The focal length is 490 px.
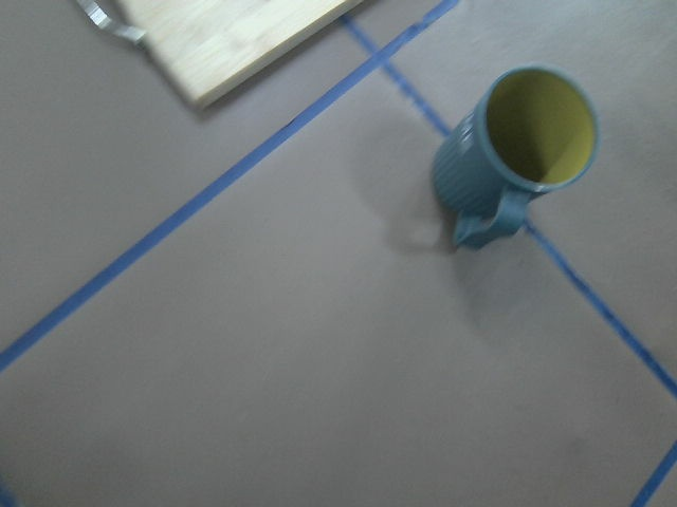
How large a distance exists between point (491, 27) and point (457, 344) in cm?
28.0

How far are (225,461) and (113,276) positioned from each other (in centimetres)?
14.9

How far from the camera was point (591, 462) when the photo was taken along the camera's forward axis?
37.4 cm

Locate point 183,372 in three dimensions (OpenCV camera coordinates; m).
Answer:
(-0.107, 0.080, 0.339)

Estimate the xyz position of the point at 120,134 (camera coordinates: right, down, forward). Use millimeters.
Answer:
(-161, -90, 362)

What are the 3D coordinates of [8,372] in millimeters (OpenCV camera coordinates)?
(-216, 76, 321)

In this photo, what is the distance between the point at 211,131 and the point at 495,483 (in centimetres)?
33.6

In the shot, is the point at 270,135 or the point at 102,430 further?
the point at 270,135

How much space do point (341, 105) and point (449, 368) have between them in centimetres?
22.3

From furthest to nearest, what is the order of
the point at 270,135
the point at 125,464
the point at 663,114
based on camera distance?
the point at 663,114 > the point at 270,135 > the point at 125,464

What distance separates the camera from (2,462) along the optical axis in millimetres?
310

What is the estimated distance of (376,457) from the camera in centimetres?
34.9

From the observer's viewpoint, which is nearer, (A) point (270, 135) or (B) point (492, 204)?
(B) point (492, 204)

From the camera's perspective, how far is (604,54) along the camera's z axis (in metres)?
0.451

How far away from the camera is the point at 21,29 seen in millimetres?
364

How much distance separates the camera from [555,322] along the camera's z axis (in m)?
0.391

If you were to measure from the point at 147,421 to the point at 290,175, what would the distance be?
0.662ft

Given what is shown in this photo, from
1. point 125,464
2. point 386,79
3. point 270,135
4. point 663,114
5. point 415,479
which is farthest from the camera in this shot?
point 663,114

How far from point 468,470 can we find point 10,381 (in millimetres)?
320

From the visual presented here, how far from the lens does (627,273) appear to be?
16.19 inches

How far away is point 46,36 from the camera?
366 mm

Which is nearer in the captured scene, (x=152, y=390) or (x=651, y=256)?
(x=152, y=390)

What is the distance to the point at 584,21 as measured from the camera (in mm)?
454
